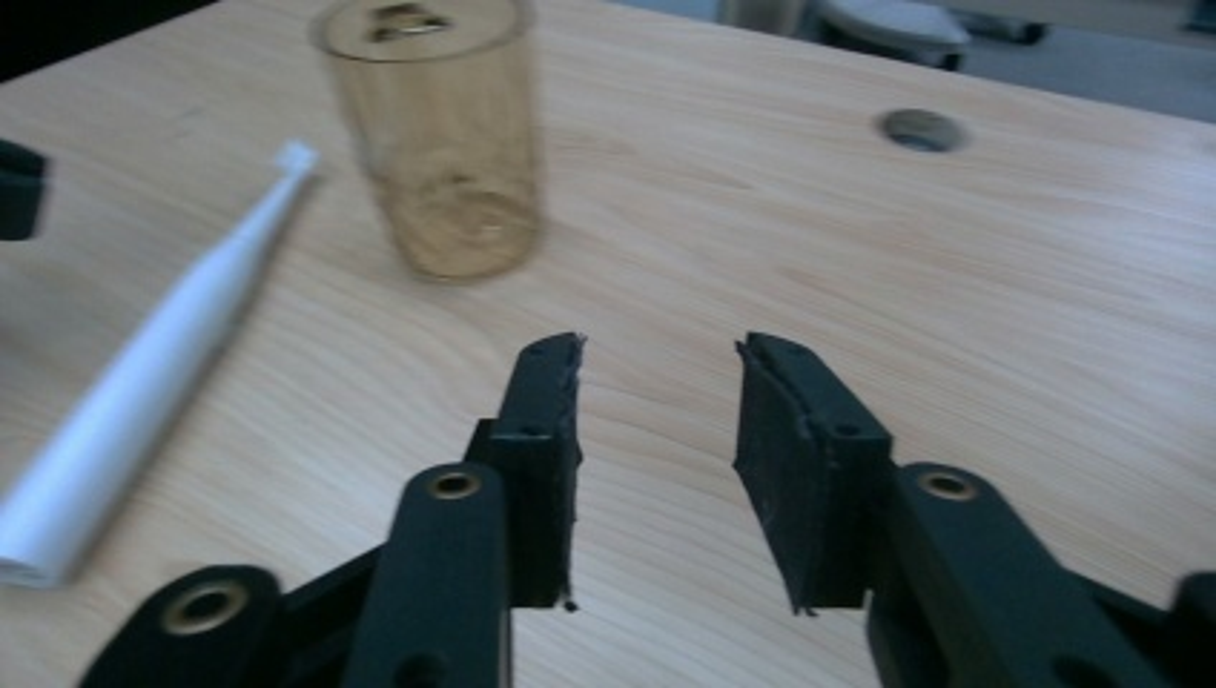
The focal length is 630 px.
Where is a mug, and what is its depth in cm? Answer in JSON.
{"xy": [437, 136], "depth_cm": 22.7}
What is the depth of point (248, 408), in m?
0.233
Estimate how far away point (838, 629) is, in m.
0.177
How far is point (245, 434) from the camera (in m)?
0.226
